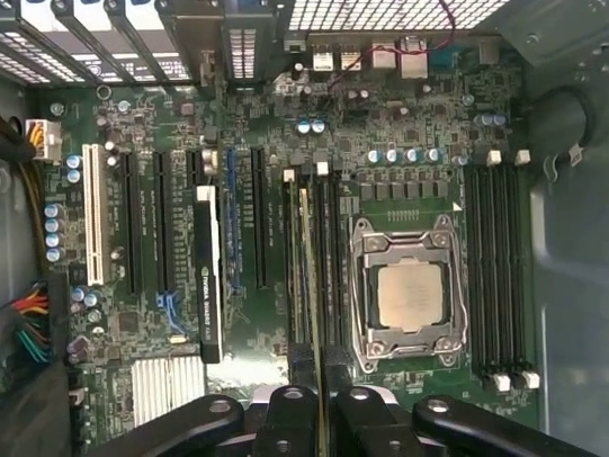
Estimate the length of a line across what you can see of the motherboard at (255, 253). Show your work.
Physical span ≈ 31.4 cm
Edges: (52, 264), (528, 240)
Span in pixels = √((528 − 52)² + (264 − 240)²) = 477 px
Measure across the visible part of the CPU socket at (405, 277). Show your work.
Physical span ≈ 8.2 cm
Edges: (402, 232), (412, 356)
Span in pixels = √((412 − 402)² + (356 − 232)²) = 124 px
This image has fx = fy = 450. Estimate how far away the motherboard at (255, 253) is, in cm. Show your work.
Distance = focal length × physical span / span in pixels = 450 × 31.4 / 477 = 29.6 cm
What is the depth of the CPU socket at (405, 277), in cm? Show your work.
Distance = focal length × physical span / span in pixels = 450 × 8.2 / 124 = 29.8 cm
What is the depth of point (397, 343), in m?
0.293
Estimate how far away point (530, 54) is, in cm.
25.1
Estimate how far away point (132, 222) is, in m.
0.281
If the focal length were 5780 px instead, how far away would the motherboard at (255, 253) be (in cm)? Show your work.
Distance = focal length × physical span / span in pixels = 5780 × 31.4 / 477 = 380.5 cm
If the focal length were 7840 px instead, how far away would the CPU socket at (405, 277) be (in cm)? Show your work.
Distance = focal length × physical span / span in pixels = 7840 × 8.2 / 124 = 518.5 cm
